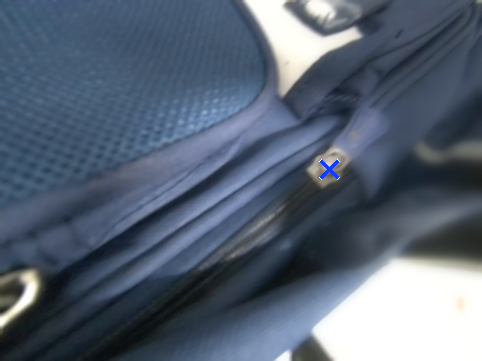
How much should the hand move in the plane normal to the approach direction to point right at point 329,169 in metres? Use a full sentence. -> In the plane normal to the approach direction, the tool must move to align with point 329,169 by 0.036 m to the right and 0.062 m up.
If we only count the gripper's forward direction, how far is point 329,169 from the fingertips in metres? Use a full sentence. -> The fingertips would come level with point 329,169 after a forward move of 0.010 m.
